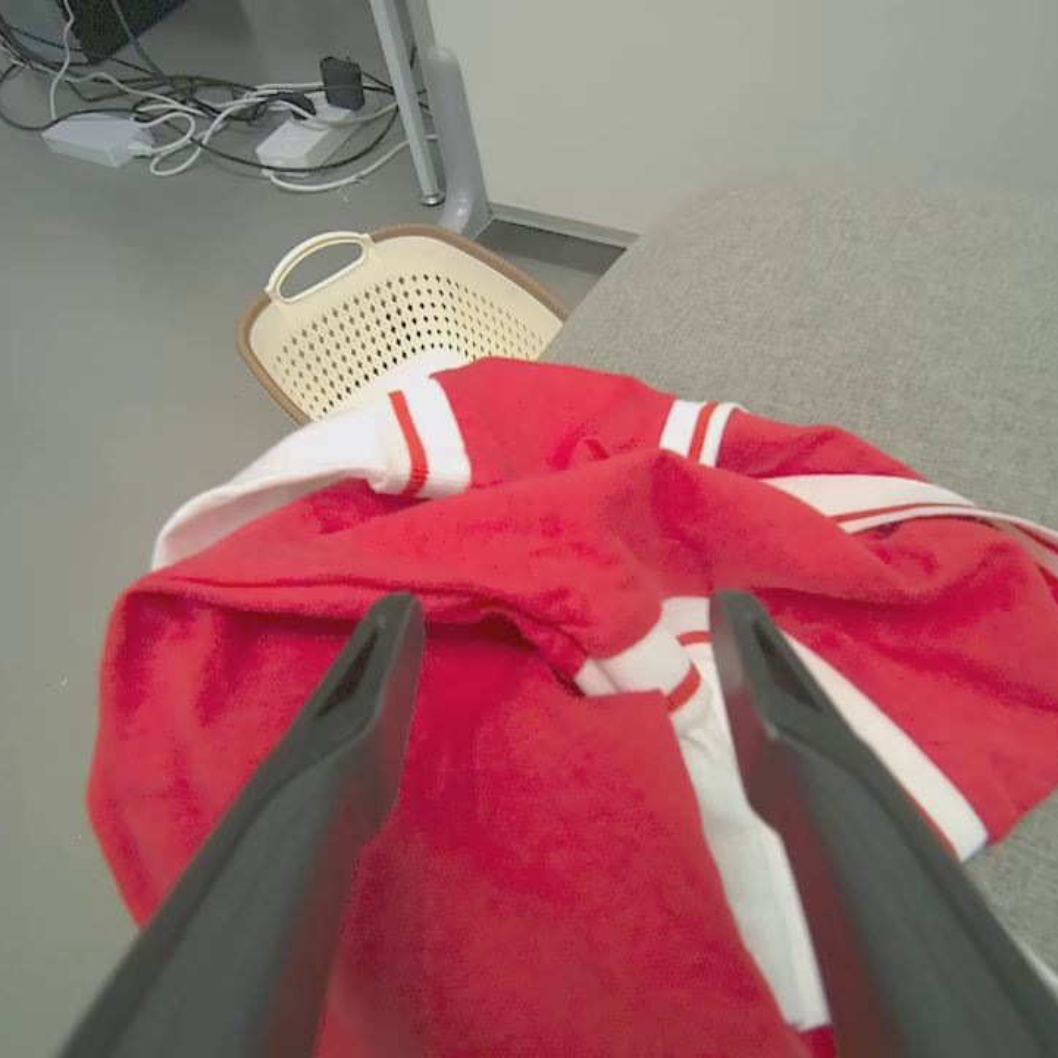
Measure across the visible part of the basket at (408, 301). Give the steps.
Physical size ≈ 27.0 cm
Endpoints: (238, 349), (520, 271)
Size in the image = √((520 - 238)² + (349 - 271)²) = 293 px
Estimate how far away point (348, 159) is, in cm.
116.4
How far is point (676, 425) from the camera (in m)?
0.188
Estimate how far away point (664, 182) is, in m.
0.747
